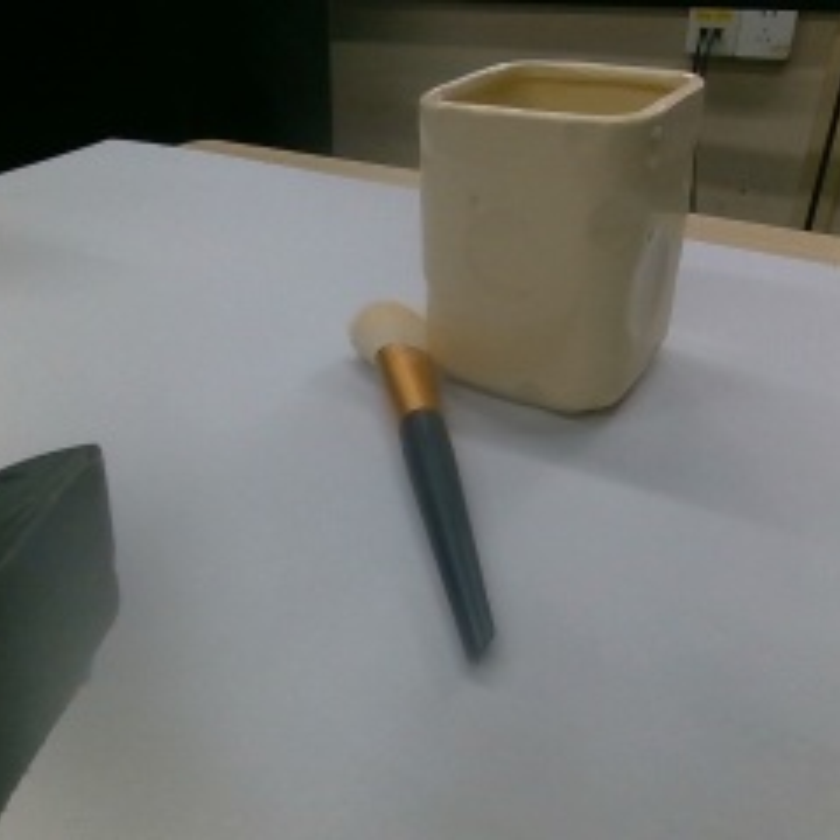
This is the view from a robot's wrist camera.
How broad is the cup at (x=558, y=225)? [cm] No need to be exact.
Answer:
roughly 9 centimetres
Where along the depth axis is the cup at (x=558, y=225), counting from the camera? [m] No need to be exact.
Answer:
The camera is 0.24 metres from the cup at (x=558, y=225).
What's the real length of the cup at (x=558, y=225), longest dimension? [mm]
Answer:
It comes to about 133 millimetres.
